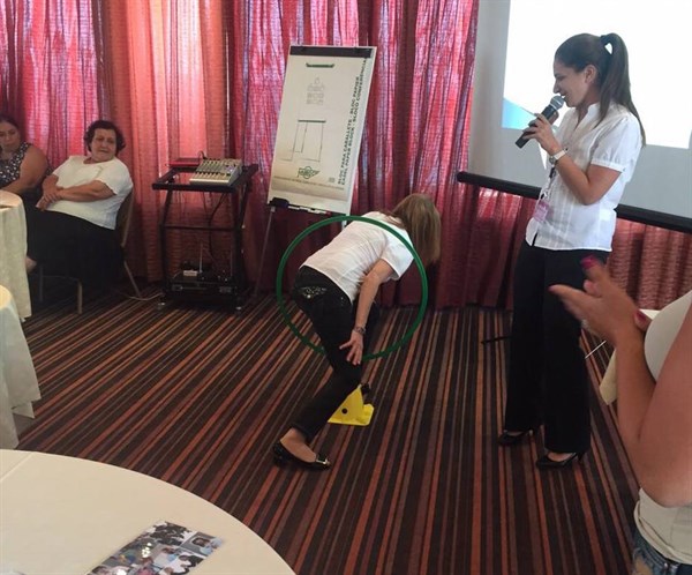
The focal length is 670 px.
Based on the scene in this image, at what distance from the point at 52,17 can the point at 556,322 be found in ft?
12.0

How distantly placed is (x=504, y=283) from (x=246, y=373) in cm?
180

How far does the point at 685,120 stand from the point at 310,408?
183cm

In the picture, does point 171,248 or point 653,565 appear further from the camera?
point 171,248

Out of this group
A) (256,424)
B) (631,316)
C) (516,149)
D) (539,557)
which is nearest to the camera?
(631,316)

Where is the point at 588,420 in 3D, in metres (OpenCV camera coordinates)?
(0.89, 0.49, 2.44)

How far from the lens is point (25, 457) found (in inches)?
46.4

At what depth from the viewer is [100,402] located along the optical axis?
9.73 ft

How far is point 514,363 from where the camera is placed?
101 inches

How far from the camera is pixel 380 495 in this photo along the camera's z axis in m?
2.35

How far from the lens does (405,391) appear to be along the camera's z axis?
10.3ft

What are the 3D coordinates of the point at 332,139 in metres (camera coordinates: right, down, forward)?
(-0.07, -0.81, 3.67)

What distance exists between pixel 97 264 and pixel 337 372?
223 centimetres

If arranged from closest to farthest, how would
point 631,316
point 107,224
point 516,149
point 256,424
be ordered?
point 631,316, point 256,424, point 516,149, point 107,224

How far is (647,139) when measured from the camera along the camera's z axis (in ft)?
9.16

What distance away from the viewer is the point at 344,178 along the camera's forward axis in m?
3.63

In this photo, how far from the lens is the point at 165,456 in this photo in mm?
2551

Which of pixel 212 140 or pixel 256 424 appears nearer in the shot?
pixel 256 424

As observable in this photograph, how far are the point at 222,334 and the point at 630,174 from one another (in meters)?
2.38

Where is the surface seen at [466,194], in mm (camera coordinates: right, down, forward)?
(730, -562, 4051)

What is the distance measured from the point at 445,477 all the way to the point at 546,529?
0.41 metres

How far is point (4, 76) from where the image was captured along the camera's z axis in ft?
14.3

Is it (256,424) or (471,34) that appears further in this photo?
(471,34)
